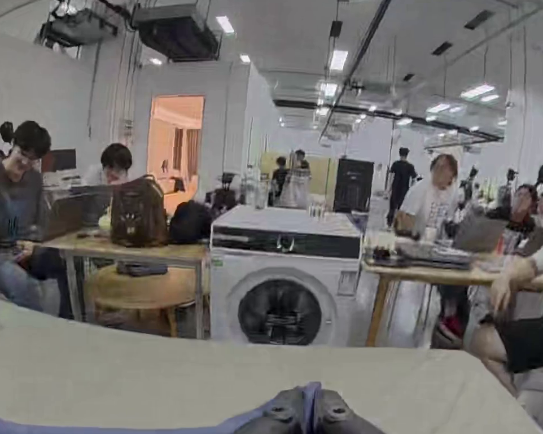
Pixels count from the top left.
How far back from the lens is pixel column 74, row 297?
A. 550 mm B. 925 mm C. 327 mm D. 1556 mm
D. 1556 mm
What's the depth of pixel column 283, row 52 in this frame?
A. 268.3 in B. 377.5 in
A. 268.3 in
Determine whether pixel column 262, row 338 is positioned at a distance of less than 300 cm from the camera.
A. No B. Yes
B. Yes
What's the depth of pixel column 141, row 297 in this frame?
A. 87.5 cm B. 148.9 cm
B. 148.9 cm
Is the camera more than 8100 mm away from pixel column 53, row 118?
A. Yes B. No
B. No
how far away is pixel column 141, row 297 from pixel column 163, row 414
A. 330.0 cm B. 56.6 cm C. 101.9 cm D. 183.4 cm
C. 101.9 cm
